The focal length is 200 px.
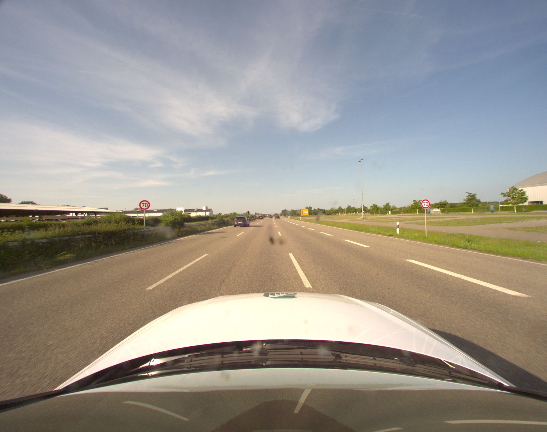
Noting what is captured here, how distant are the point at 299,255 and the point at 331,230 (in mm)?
13683

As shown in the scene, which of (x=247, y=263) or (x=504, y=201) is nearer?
(x=247, y=263)

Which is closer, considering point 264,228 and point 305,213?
point 264,228

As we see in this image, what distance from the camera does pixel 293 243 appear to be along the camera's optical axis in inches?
450

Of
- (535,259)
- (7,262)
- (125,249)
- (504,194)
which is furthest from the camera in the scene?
(504,194)

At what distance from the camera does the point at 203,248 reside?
32.3 feet

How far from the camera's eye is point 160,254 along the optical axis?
27.6 feet

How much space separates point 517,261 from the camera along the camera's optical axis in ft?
21.2

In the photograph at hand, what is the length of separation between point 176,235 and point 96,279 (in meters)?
11.1

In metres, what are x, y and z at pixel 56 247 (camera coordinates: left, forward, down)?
(8.00, 7.41, 1.17)

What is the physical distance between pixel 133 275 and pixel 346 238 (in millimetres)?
11717

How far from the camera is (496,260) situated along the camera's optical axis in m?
6.79

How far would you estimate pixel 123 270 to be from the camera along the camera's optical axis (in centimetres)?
597

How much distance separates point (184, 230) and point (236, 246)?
28.4 feet

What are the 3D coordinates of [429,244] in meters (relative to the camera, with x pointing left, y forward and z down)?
(-7.89, 10.61, 1.50)

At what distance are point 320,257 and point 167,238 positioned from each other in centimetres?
1086

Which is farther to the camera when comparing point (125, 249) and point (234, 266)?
point (125, 249)

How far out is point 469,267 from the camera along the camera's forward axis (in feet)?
19.0

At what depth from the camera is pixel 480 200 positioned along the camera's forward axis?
60.6 m

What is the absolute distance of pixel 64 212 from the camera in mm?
66513

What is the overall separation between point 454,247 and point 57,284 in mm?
13977

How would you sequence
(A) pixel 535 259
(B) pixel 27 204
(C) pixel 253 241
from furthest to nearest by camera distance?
(B) pixel 27 204
(C) pixel 253 241
(A) pixel 535 259

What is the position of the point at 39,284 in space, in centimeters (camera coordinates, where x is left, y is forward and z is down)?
(554, 477, 159)
